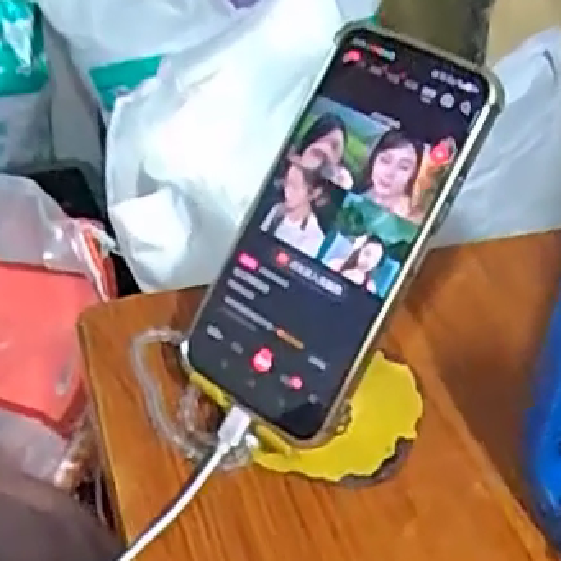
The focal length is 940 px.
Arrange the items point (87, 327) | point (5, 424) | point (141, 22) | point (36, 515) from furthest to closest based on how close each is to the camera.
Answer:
1. point (141, 22)
2. point (5, 424)
3. point (36, 515)
4. point (87, 327)

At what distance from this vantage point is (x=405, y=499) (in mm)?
419

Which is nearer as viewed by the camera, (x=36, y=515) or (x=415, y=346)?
(x=415, y=346)

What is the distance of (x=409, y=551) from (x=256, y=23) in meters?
0.605

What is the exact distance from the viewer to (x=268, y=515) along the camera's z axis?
1.325 feet

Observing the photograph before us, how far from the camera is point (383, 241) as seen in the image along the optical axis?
380mm

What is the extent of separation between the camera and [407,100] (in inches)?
15.18

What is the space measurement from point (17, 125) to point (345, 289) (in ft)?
2.686

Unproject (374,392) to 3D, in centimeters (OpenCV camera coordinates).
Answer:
(4.6, 5.4, 45.5)

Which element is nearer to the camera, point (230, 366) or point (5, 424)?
point (230, 366)

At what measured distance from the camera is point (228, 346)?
16.07 inches

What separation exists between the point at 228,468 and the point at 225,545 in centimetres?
3.3

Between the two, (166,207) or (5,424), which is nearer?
(166,207)

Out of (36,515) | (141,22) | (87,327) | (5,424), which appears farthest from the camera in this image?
(141,22)

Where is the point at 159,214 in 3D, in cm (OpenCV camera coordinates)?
(-7.2, -4.0, 57.1)

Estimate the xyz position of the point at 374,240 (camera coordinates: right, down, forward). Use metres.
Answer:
(0.039, -0.016, 0.382)

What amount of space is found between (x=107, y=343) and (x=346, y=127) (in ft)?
0.540

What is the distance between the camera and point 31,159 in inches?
44.86

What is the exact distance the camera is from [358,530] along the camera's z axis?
0.403 m

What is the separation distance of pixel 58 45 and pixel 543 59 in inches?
22.30

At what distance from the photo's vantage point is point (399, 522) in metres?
0.410

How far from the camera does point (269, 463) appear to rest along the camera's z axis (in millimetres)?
418

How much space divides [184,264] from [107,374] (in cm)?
15.4
